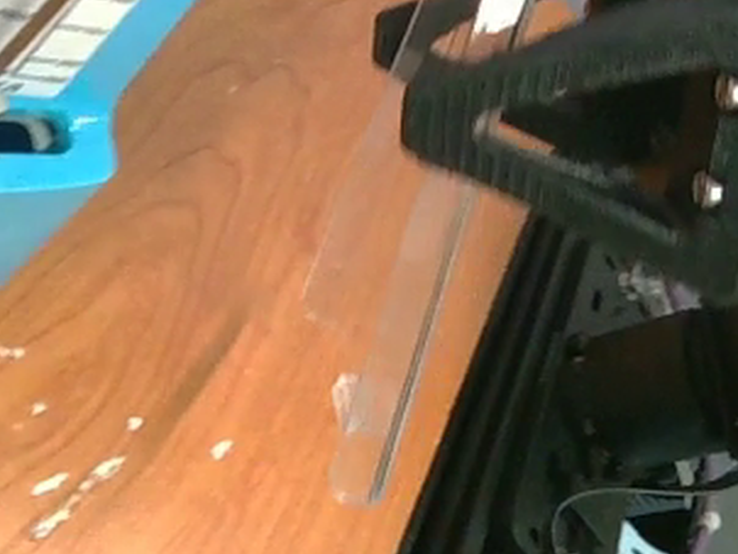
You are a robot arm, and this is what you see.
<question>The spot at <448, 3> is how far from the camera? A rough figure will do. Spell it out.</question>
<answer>Twenty centimetres</answer>
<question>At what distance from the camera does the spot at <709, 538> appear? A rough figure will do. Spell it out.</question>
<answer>Fifty centimetres</answer>
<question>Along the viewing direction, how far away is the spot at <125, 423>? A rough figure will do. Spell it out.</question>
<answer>Twenty-seven centimetres</answer>
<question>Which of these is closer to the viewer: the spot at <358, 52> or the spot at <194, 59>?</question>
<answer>The spot at <194, 59></answer>
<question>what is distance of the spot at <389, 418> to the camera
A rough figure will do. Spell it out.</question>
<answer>Twenty-four centimetres</answer>
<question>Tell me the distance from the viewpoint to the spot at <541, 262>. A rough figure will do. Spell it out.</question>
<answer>Forty-six centimetres</answer>
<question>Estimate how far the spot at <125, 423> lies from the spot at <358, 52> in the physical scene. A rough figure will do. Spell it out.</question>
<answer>Twenty-one centimetres</answer>
